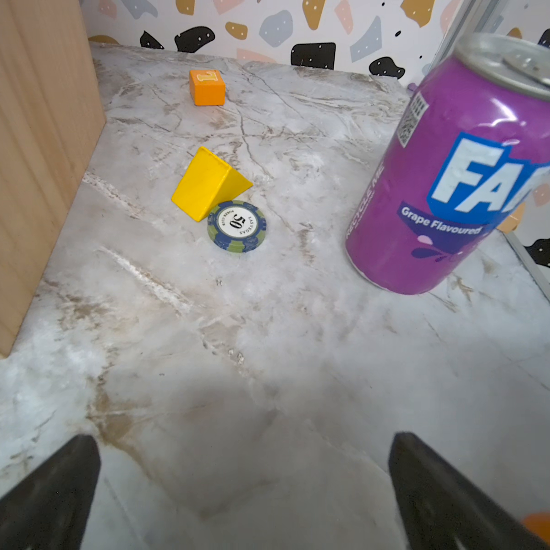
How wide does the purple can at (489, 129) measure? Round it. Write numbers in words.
six centimetres
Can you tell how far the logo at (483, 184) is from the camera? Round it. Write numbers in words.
thirteen centimetres
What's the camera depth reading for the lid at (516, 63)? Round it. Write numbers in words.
twelve centimetres
